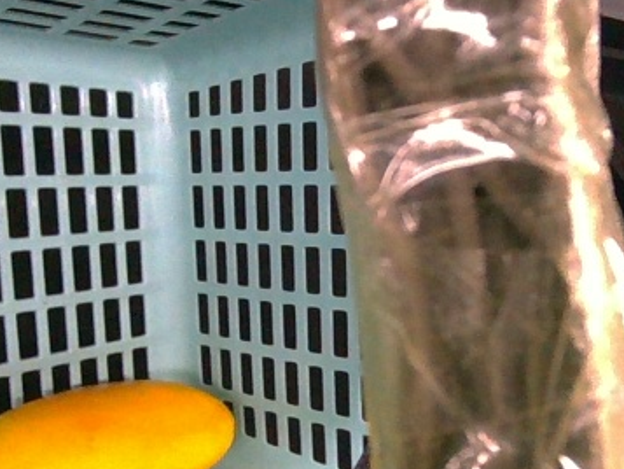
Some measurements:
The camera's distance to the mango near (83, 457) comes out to 295 mm.
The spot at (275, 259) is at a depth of 312 mm.
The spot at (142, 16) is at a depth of 289 mm.
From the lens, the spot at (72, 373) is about 326 mm away.
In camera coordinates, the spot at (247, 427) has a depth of 335 mm.
